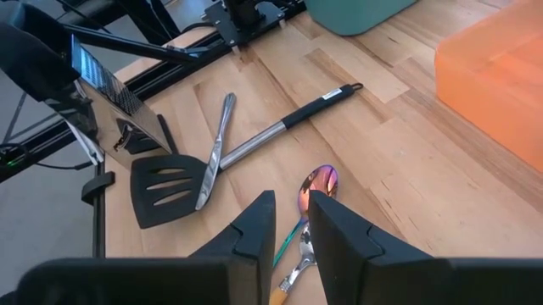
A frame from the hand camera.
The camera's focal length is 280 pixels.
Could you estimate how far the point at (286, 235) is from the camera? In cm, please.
Approx. 30.5 cm.
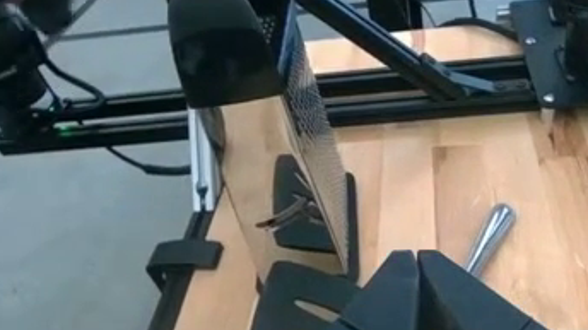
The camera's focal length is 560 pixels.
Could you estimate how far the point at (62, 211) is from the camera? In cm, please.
Approx. 194.1 cm.
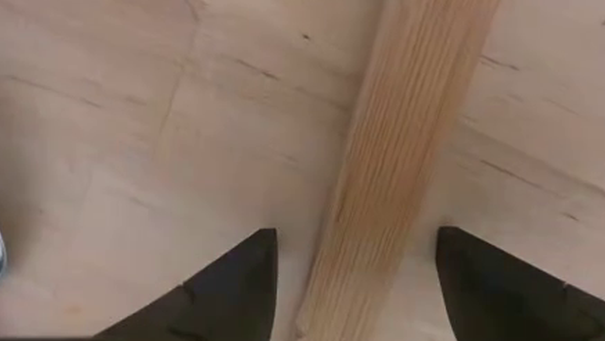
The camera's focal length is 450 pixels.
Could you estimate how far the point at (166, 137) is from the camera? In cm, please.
Approx. 9.8 cm.
